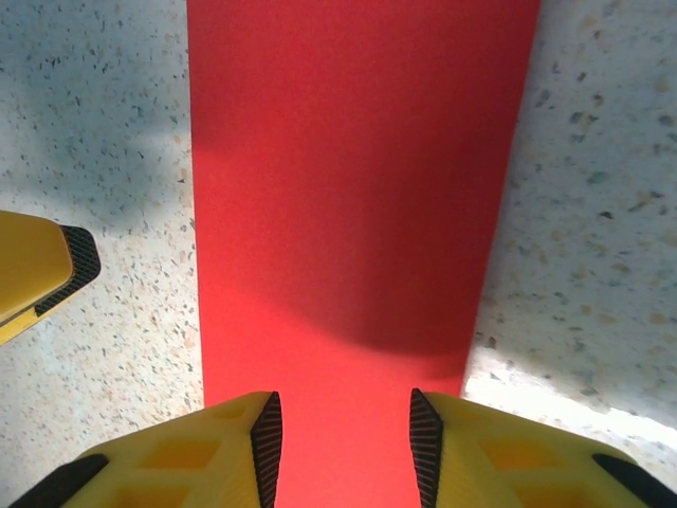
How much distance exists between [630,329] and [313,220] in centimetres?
8.4

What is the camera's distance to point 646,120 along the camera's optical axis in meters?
0.081

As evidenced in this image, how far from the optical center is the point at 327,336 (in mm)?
131

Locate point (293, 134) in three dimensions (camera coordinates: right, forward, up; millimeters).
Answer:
(-13, 119, 36)

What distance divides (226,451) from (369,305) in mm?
65

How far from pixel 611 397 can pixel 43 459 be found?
320 millimetres

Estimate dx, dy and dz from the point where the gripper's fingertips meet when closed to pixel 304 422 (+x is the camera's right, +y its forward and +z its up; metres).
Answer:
(-0.014, 0.053, -0.023)

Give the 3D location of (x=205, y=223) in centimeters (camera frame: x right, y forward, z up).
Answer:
(-4.7, 14.4, 1.2)

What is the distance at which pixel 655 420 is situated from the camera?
93mm

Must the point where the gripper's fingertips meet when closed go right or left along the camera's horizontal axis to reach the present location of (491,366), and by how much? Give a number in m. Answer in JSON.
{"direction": "right", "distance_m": 0.038}

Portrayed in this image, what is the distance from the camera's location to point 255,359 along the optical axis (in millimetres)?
150

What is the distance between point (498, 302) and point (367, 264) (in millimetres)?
36

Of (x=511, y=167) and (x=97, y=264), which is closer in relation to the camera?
(x=511, y=167)

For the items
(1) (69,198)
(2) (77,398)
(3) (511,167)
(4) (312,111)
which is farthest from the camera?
(2) (77,398)

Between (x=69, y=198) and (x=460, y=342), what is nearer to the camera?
(x=460, y=342)

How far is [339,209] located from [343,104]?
2.8 cm

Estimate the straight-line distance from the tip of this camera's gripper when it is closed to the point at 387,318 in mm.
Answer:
34

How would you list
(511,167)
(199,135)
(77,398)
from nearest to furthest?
(511,167)
(199,135)
(77,398)

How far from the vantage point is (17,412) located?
265mm

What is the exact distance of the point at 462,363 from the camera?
112 millimetres

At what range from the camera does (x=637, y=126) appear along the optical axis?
8.2 centimetres

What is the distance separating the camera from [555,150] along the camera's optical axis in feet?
0.294

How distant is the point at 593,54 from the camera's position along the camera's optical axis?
0.082 meters

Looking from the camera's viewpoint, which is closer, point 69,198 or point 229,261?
point 229,261

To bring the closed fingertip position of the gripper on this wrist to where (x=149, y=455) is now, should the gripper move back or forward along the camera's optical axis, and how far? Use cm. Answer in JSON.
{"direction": "back", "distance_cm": 2.9}

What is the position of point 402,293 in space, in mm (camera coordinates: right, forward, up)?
(17, 115, -10)

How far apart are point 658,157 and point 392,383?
0.282 feet
